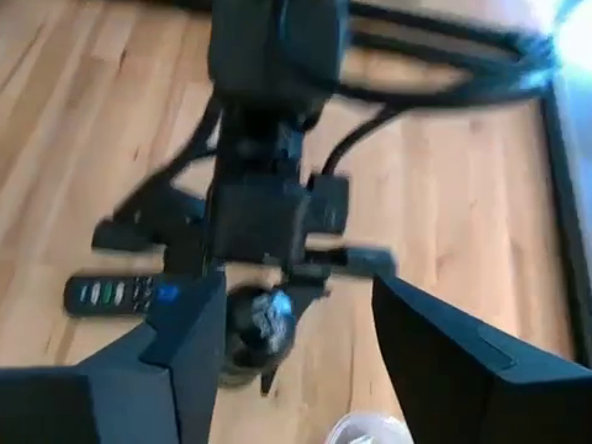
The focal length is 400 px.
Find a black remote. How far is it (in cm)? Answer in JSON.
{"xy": [100, 295], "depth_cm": 34.8}
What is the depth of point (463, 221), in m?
0.443
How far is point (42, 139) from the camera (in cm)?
42.2
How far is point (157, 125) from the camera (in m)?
0.445
